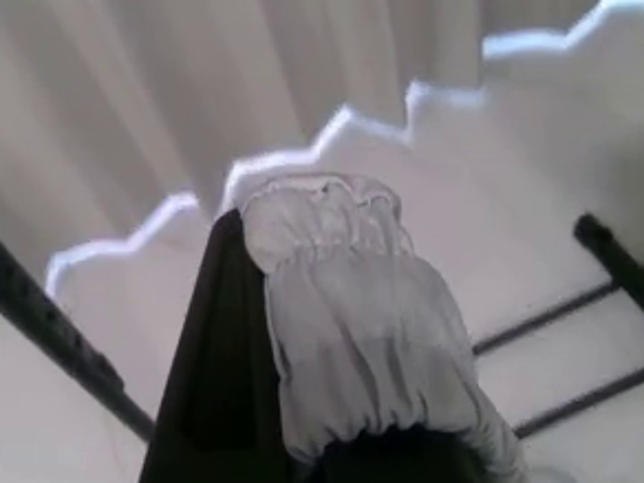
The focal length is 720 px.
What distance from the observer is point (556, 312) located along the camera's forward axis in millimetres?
1207

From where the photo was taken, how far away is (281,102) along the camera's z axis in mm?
1354

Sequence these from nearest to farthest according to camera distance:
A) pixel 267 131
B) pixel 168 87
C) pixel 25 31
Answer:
pixel 25 31, pixel 168 87, pixel 267 131

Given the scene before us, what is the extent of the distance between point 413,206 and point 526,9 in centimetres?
45.2

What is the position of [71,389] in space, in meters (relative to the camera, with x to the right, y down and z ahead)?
(-0.465, 0.275, 1.273)

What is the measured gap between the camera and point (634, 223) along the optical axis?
1.283 meters

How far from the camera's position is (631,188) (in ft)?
4.344

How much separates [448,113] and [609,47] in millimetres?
340

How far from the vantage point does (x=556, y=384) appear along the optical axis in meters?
1.145

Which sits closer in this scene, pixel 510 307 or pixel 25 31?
pixel 25 31

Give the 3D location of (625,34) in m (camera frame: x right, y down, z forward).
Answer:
(0.592, -0.413, 1.531)

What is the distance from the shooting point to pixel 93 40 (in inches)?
43.20

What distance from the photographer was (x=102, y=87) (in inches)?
46.59

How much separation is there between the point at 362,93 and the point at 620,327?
61.7 centimetres

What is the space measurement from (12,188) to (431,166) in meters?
0.794

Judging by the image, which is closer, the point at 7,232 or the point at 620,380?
the point at 620,380

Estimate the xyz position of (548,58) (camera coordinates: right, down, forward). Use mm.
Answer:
(445, -369, 1529)

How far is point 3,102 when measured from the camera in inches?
43.89

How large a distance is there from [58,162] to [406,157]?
0.669 m

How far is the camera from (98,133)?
124.0 centimetres

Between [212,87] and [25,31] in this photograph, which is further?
[212,87]

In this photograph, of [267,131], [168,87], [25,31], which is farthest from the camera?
[267,131]

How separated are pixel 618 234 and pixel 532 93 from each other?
360mm
